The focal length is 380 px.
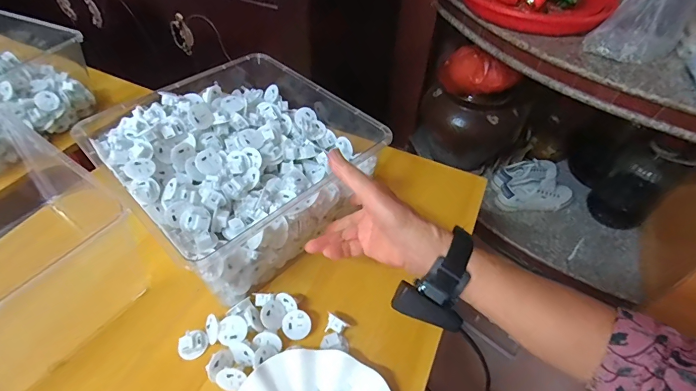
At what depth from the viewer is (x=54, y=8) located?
1.051 m

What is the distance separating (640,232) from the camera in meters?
1.101

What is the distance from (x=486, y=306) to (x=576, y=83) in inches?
24.91

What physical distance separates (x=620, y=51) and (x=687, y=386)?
0.730 meters

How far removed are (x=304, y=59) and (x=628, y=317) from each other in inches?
25.05

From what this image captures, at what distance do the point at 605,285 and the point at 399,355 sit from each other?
0.878 meters

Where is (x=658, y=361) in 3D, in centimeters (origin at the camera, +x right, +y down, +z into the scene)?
(24.5, 13.1, 30.0)

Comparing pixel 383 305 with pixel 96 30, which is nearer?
pixel 383 305

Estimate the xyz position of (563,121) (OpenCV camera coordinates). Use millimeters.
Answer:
(687, -236, 1215)

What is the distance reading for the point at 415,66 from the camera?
127.3cm

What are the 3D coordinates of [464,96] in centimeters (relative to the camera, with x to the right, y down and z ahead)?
(34.2, -29.0, 111.9)

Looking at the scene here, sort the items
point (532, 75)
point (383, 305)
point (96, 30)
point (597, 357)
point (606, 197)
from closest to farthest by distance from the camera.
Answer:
point (597, 357) → point (383, 305) → point (532, 75) → point (96, 30) → point (606, 197)

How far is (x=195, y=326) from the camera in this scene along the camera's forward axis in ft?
1.611

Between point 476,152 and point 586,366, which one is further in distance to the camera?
point 476,152

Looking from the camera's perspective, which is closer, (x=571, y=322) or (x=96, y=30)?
(x=571, y=322)

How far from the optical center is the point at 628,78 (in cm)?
74.6

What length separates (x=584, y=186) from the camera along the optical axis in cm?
125.7

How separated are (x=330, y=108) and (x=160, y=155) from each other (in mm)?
253

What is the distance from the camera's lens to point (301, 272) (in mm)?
504

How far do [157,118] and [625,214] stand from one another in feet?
4.074

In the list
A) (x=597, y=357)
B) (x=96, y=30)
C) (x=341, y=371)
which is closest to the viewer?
(x=597, y=357)

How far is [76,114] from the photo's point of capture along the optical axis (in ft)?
2.326

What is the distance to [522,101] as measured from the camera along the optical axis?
128.6 centimetres
